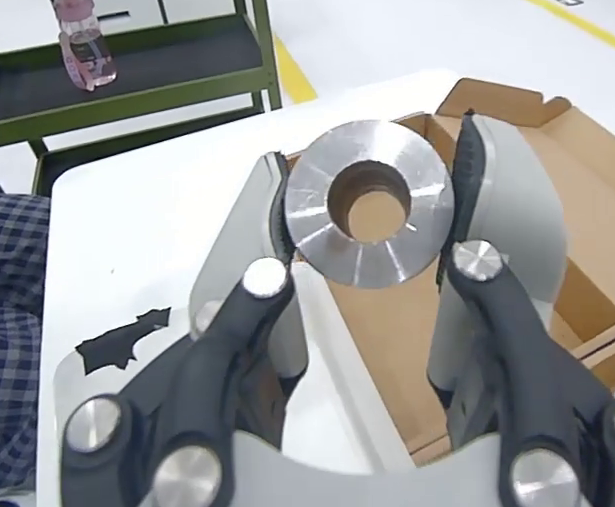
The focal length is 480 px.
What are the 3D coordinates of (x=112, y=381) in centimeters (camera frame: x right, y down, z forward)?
(-14.5, 9.3, 40.5)

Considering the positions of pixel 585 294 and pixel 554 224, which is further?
pixel 585 294

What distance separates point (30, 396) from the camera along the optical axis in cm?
60.7

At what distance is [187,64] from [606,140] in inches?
37.76

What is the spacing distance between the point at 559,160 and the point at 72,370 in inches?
20.86

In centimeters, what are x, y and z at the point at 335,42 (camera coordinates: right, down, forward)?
(9.1, -87.1, 187.7)

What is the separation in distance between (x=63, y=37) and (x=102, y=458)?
1.204 meters

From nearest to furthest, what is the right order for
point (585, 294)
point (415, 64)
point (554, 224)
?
point (554, 224) < point (585, 294) < point (415, 64)

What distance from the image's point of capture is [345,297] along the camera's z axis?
481mm

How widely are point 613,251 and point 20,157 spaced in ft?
5.518

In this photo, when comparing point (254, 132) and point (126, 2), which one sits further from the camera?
point (126, 2)

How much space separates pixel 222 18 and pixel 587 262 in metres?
1.148

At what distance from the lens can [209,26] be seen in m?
1.221

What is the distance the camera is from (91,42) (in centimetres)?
108.2

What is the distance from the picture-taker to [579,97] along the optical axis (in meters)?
1.457

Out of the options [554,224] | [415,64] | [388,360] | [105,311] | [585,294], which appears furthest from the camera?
[415,64]

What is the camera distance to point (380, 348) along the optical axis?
44.3 centimetres

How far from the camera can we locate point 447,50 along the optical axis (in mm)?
1739

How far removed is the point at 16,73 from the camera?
1.165 m

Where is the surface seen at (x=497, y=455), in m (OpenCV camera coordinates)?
(0.025, 0.027, 0.065)

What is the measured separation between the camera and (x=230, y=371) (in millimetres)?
81

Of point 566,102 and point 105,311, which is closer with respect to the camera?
point 105,311

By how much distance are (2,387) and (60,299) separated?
138 millimetres
